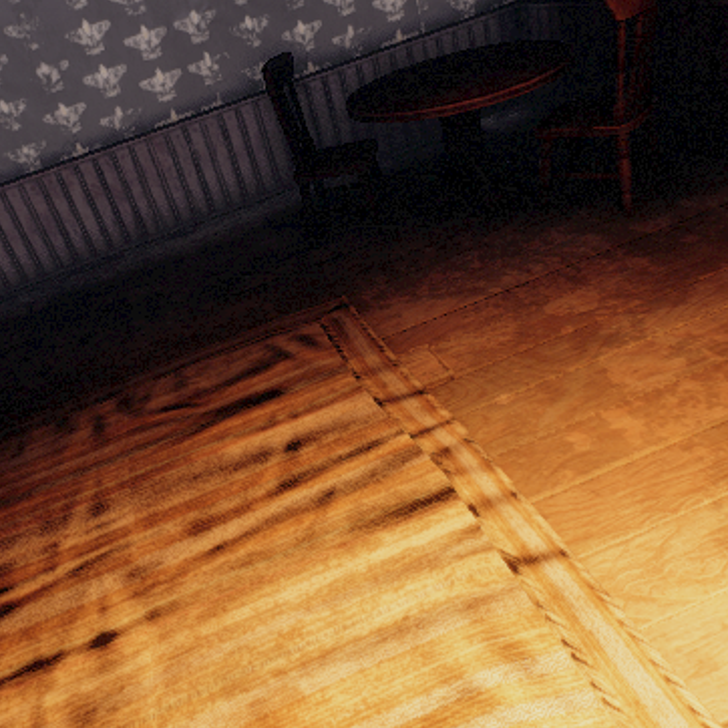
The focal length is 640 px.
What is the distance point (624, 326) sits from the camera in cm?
302

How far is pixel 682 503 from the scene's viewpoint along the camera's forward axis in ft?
7.39

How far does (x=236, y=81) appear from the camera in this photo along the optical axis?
4.90 m

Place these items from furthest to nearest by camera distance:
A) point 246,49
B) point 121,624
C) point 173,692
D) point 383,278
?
1. point 246,49
2. point 383,278
3. point 121,624
4. point 173,692

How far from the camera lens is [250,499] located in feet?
8.22

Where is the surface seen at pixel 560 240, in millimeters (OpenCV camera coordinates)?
(1052, -709, 3750)

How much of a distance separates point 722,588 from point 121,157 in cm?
460

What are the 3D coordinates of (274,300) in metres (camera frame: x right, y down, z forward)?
(-0.56, -0.40, 3.87)

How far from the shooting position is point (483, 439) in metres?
2.62

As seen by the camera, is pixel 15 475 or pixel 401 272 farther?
pixel 401 272

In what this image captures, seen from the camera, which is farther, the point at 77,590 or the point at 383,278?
the point at 383,278

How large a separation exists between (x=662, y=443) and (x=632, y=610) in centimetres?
67

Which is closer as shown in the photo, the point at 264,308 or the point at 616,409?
the point at 616,409

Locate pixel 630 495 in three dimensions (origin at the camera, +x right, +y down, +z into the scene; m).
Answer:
(0.82, 0.40, 2.31)

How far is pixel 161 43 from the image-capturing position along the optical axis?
454cm

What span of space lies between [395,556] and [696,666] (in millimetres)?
801

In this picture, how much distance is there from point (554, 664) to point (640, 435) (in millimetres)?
957

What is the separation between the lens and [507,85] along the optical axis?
11.8ft

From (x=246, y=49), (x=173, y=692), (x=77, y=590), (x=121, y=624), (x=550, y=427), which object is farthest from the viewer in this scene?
(x=246, y=49)

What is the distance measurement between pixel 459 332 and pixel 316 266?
1.27 metres

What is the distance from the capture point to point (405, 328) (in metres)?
3.34

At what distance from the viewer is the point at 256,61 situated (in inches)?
192

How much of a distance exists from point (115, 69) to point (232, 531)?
384 centimetres
